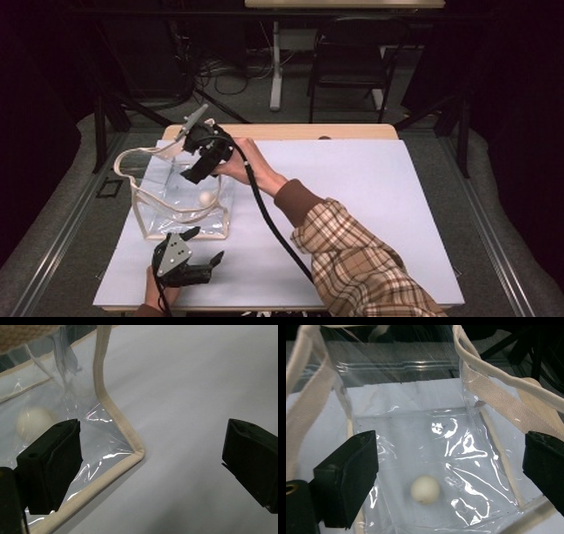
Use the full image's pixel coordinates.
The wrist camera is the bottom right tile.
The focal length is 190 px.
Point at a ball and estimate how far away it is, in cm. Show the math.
Position in the image: (425, 489)
Edge pixels: (410, 489), (439, 489)
Span in the image = 439 - 410 = 29 px
Physical span ≈ 4.3 cm
Depth = focal length × physical span / span in the image = 190 × 4.3 / 29 = 28.2 cm
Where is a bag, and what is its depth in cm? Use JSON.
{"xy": [425, 433], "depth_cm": 32.9}
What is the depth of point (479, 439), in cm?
34.1
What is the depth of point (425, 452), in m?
0.312
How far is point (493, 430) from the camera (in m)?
0.352
